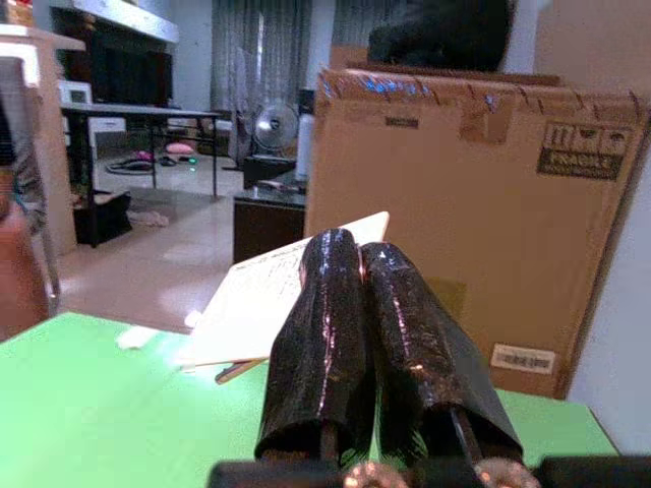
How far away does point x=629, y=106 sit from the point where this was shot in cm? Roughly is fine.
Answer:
39 cm
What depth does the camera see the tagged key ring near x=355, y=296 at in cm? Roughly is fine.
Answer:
Not found
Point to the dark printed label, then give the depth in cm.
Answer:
x=581, y=151, 41 cm
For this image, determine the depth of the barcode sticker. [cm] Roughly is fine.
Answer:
47 cm
